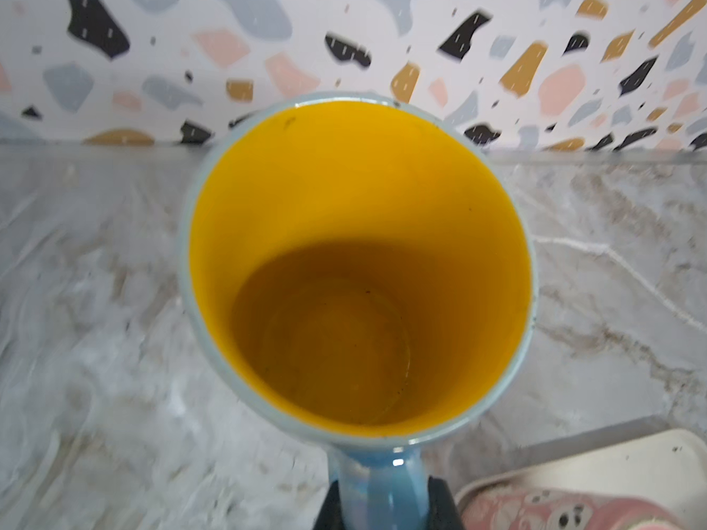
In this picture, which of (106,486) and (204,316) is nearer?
(204,316)

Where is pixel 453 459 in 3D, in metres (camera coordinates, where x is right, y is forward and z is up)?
(0.077, 0.254, -0.140)

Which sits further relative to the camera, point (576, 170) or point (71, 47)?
point (576, 170)

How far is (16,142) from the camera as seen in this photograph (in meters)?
0.327

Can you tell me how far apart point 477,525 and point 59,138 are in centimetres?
42.6

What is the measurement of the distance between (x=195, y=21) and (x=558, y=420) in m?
0.401

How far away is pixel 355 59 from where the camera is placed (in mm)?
320

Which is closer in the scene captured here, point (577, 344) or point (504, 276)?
point (504, 276)

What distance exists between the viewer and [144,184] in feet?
1.030

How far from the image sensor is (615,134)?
46.1cm

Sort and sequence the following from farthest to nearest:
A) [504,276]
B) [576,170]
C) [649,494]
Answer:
[576,170] → [649,494] → [504,276]

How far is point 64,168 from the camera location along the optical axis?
309 millimetres

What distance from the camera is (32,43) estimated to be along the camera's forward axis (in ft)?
0.900

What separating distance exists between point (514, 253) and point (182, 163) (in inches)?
12.34

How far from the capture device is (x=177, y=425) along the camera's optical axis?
0.241 m

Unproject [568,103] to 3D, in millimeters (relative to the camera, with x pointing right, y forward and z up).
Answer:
(248, 399, 173)

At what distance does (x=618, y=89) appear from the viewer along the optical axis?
0.395m

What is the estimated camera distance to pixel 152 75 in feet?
0.999

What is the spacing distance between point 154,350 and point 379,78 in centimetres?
27.8

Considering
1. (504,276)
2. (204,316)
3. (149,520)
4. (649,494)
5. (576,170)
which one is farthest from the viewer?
(576,170)

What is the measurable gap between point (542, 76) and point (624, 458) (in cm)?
35.3

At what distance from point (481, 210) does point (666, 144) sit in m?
0.608

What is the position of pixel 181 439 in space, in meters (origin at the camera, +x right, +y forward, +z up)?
(-0.111, 0.237, -0.107)
